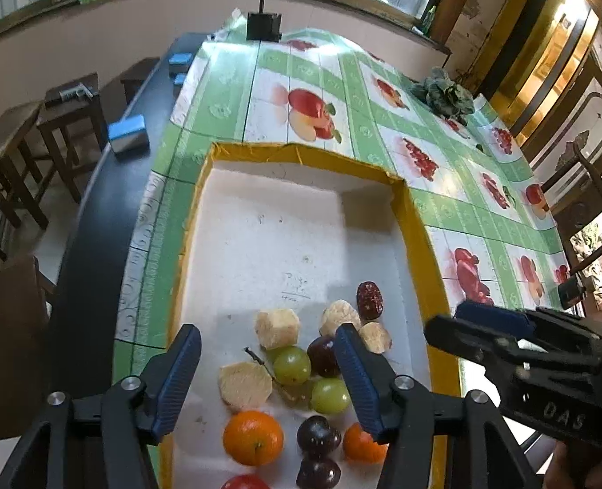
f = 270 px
### What distance separates the dark box located at column 264, row 25 from the yellow-rimmed tray located at column 407, row 215? A rough figure will do.
15 inches.

### How far away from the viewer does the spot at column 200, row 107 sit? A rough figure will do.
10 inches.

### What's the distance from my viewpoint to the spot at column 301, row 421? A rough figure will do.
6 inches.

### Which is farther from the spot the photo was taken from, the dark box located at column 264, row 25 or the spot at column 110, row 200?
The dark box located at column 264, row 25.

